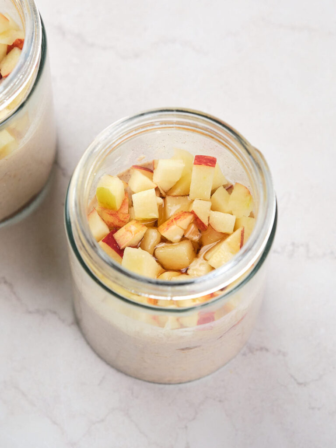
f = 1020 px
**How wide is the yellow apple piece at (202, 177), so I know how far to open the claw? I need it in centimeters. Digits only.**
0.9

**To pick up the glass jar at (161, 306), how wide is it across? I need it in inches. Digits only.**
3.1

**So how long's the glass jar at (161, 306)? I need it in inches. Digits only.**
4.3

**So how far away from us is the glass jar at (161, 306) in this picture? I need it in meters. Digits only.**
0.387

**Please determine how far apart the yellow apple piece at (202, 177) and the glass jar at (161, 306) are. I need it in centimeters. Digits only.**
6.3

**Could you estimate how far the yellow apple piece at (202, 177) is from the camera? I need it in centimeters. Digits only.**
42.1

